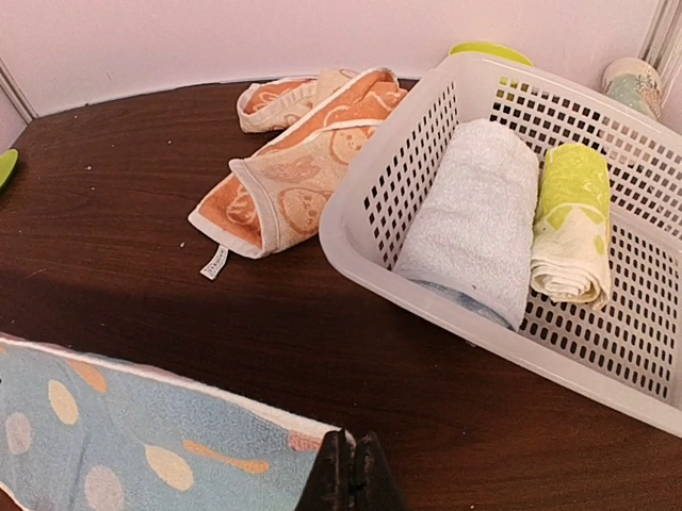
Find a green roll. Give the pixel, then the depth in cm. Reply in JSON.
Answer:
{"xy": [570, 218], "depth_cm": 23.6}

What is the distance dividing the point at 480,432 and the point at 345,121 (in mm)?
293

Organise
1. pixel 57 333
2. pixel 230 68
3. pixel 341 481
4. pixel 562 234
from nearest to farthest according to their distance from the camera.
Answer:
pixel 341 481
pixel 562 234
pixel 57 333
pixel 230 68

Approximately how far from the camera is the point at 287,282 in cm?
29.8

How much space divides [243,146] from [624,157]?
410 millimetres

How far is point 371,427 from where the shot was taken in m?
0.233

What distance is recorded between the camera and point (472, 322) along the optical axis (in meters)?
0.160

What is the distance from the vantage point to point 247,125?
39.0cm

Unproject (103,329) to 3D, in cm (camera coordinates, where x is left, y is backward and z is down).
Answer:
(23.0, -28.5, 7.2)

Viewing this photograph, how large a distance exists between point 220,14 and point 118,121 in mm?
231

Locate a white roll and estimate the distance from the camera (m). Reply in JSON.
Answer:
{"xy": [473, 218], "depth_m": 0.240}

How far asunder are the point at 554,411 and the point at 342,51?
49.4cm

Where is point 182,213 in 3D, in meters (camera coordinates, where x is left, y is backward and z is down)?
(0.171, -0.350, -0.042)

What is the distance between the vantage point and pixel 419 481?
20.9 centimetres

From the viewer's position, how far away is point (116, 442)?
21.3 cm

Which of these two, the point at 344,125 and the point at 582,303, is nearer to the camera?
the point at 582,303

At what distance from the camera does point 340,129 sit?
350mm

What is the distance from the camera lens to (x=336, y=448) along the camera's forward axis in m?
0.080

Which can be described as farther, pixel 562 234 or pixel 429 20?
pixel 429 20
